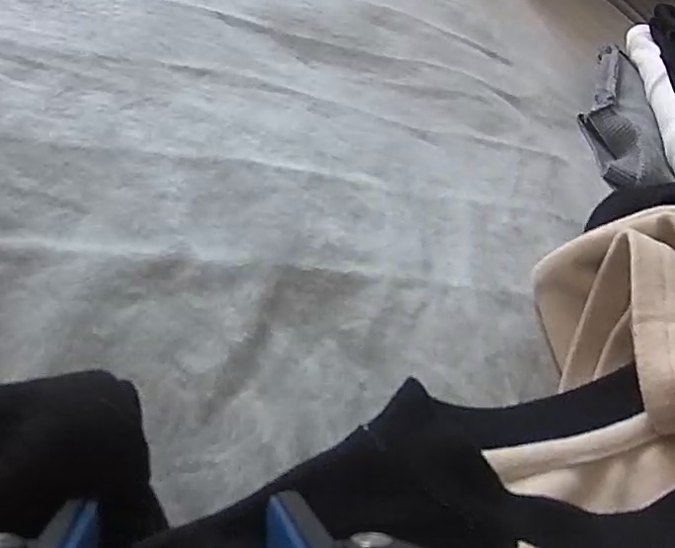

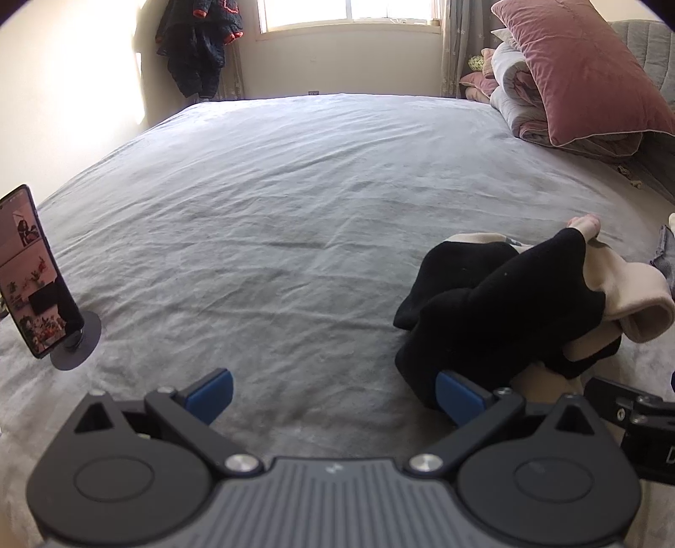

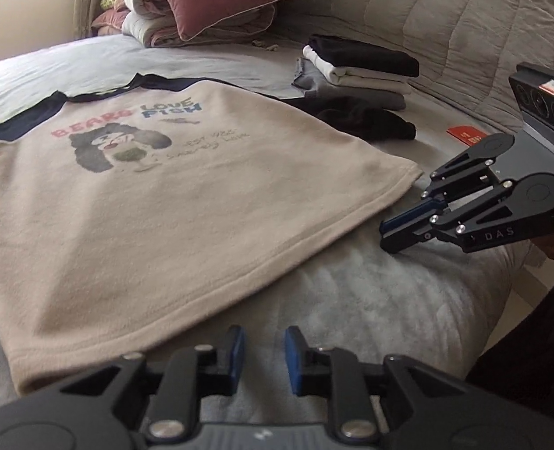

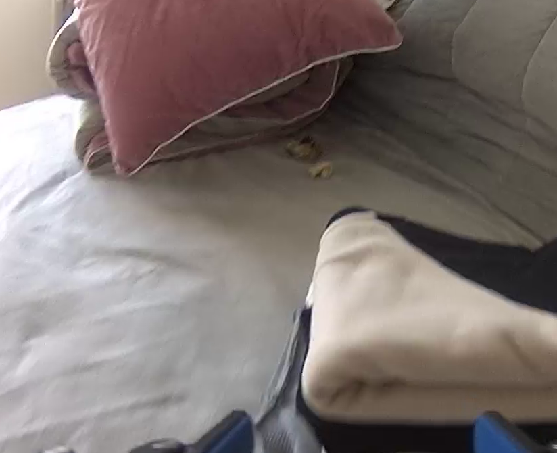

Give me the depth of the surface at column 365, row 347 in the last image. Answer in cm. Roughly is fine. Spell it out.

Twenty-five centimetres

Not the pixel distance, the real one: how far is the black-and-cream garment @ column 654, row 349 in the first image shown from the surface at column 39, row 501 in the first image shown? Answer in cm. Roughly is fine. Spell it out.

Nineteen centimetres

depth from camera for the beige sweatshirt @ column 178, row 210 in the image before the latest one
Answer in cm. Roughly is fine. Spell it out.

Twenty-two centimetres

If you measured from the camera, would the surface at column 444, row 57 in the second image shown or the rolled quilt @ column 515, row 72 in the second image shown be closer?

The rolled quilt @ column 515, row 72 in the second image shown

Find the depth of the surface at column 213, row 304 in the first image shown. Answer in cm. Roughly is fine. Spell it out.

Twenty-two centimetres

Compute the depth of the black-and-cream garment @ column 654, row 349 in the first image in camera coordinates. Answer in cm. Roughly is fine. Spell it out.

Twenty-three centimetres

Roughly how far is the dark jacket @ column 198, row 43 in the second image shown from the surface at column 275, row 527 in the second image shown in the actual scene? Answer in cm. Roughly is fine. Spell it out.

Two hundred fifty-four centimetres

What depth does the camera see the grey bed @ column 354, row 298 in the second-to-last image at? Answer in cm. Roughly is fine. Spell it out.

Nineteen centimetres

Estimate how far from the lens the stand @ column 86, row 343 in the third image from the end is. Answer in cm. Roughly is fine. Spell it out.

Twenty-seven centimetres

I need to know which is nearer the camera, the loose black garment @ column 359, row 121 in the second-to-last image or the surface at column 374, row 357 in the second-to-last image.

The surface at column 374, row 357 in the second-to-last image

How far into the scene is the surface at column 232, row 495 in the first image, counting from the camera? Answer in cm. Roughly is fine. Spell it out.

Eighteen centimetres

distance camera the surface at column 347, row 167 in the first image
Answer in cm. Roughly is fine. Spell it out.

Thirty-one centimetres

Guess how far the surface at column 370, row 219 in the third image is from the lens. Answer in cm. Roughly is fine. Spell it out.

Twenty-six centimetres

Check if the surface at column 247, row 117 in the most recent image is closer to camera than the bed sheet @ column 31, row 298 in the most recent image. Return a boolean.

False

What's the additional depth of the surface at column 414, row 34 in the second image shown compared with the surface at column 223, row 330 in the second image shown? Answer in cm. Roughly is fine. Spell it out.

One hundred thirty-eight centimetres

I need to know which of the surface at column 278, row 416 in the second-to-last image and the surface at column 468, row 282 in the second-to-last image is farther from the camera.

The surface at column 468, row 282 in the second-to-last image

